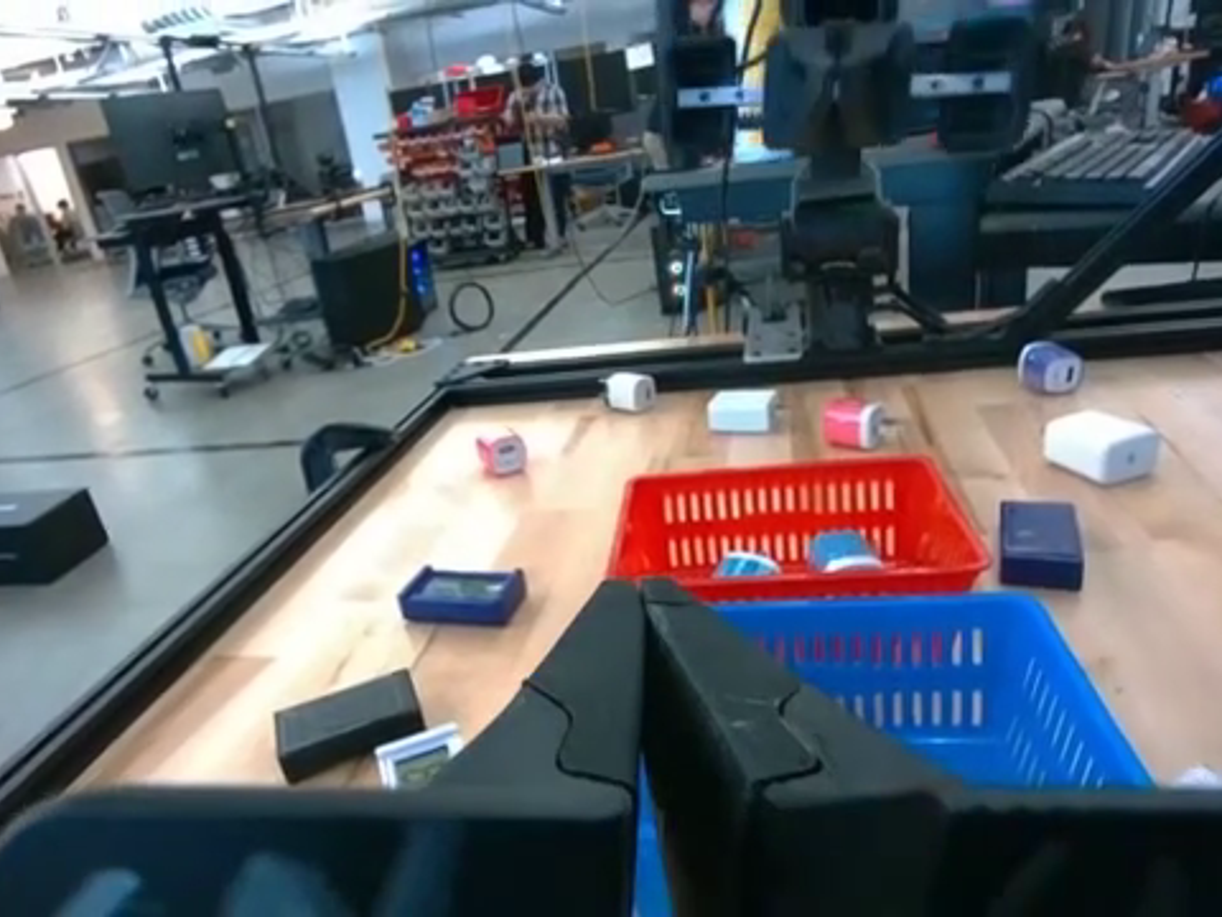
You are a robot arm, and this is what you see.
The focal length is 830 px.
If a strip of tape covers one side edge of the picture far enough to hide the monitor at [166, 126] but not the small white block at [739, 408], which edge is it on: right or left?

Left

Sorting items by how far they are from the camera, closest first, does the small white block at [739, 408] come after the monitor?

No

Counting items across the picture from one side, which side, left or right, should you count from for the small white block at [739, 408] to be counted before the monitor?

Right

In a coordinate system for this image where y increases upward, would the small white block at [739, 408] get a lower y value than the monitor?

Yes

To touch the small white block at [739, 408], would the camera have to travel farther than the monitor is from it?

No

